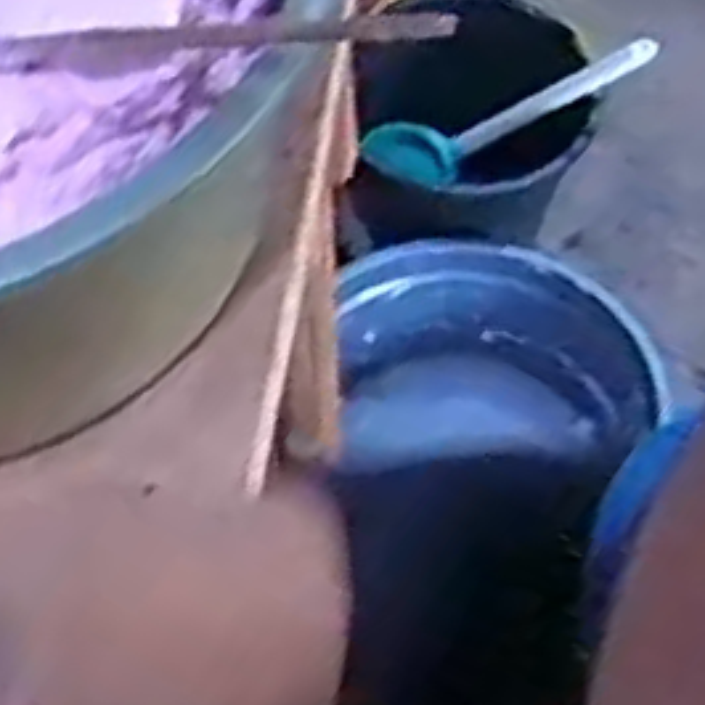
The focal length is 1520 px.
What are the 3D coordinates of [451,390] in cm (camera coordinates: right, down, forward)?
(10.3, 4.0, 158.9)

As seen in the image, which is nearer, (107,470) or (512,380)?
(107,470)

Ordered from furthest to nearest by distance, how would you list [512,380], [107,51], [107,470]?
[512,380]
[107,470]
[107,51]

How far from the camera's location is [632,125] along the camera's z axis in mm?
1676

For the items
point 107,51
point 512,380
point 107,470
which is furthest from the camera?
point 512,380

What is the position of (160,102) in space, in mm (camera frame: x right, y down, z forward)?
(-72, -94, 566)

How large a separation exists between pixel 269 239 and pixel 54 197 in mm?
155

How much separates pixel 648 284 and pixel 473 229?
7.86 inches

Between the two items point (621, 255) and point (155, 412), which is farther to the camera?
point (621, 255)

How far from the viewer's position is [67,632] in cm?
66.7

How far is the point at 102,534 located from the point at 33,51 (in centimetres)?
21.3

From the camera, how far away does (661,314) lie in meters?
1.598

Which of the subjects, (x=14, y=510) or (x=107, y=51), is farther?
(x=14, y=510)

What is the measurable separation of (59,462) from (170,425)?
0.163ft

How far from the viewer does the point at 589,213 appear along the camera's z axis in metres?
1.667

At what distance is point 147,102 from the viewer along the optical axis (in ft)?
1.858

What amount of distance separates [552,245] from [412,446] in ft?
0.886

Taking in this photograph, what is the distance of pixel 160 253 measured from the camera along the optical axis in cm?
68.1

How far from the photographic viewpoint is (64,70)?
55.6 cm

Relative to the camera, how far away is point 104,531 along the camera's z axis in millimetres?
649

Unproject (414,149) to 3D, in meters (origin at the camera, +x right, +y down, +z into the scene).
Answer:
(0.070, -0.229, 1.710)

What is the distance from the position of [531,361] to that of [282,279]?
905 mm

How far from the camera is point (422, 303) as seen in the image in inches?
61.01
